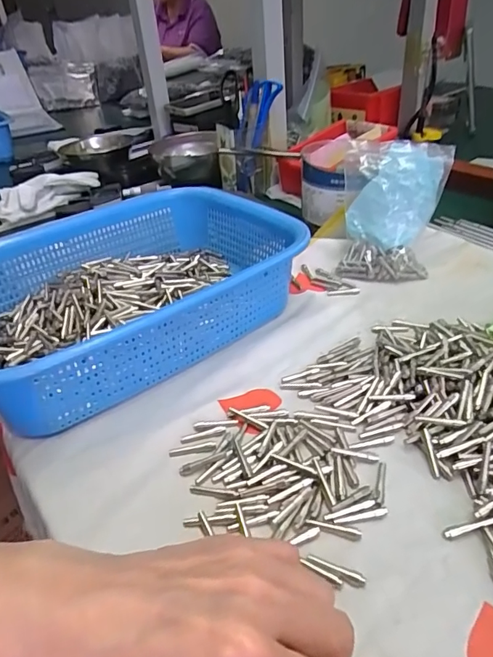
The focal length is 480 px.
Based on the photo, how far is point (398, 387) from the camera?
32.2cm

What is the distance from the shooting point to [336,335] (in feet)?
1.272

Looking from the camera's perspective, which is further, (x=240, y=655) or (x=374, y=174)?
(x=374, y=174)

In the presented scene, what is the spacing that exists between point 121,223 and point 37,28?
1.702 m

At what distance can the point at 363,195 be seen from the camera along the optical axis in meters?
0.450

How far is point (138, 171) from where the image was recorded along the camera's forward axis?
76.1 centimetres

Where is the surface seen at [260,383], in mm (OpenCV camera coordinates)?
(10, 40, 347)

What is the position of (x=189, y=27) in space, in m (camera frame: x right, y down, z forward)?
(-0.247, -1.305, 2.064)

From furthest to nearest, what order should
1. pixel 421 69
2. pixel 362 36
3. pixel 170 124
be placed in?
pixel 362 36 → pixel 170 124 → pixel 421 69

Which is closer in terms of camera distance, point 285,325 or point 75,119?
point 285,325

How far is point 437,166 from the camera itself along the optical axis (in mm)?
432

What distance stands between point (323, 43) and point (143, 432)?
42.16 inches

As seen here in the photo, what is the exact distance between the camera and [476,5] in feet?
4.635

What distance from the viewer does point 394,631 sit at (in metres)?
0.210

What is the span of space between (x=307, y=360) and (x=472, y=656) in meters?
0.207

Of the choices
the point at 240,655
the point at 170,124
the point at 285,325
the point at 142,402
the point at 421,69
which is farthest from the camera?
the point at 170,124

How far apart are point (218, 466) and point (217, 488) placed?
1.4cm

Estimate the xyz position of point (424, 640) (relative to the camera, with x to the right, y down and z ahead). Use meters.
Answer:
(0.077, 0.135, 0.206)

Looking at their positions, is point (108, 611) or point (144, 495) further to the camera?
point (144, 495)

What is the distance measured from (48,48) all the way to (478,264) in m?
1.972

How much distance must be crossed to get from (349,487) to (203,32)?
2.336 metres

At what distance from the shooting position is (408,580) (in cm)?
22.8

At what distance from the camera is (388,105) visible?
77.3 cm
